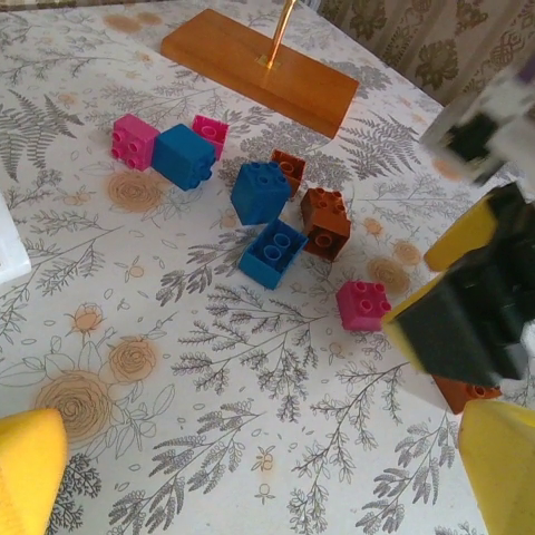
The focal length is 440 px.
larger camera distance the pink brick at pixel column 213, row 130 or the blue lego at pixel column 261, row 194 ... the pink brick
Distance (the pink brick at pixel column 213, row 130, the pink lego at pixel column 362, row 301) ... 197 mm
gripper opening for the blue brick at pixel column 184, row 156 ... 52 mm
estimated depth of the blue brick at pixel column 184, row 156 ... 336 mm
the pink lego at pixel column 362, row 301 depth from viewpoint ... 311 mm
